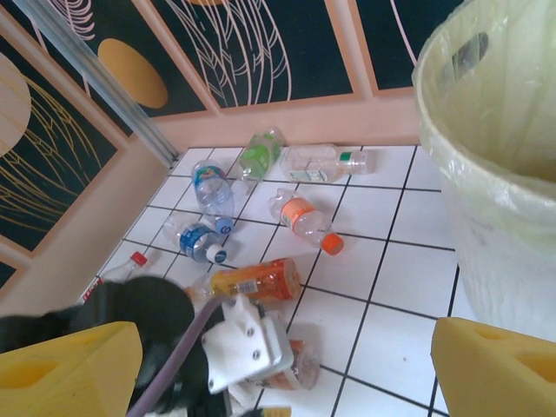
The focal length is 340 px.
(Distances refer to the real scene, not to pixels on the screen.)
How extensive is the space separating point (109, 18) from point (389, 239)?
66.7 cm

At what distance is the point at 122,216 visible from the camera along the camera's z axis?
88.7 cm

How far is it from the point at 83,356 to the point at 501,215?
0.591 feet

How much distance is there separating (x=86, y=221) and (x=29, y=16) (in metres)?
0.439

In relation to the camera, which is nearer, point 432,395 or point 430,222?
point 432,395

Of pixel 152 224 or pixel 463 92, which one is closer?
pixel 463 92

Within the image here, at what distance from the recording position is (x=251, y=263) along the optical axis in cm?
59.7

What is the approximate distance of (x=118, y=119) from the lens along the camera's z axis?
2.841 feet

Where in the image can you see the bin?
[495,156]

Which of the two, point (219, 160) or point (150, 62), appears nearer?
point (150, 62)

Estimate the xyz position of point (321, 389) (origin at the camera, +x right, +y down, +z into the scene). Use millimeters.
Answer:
(55, 221, 424)

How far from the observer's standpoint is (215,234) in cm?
62.0

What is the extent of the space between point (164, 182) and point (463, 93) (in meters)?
0.751

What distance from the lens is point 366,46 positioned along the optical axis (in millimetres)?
502

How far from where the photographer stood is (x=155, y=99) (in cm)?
82.1

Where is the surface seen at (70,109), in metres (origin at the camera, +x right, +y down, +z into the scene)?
(-0.470, -0.232, 0.771)

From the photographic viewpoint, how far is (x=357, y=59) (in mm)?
526

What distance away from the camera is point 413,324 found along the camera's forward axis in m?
0.426
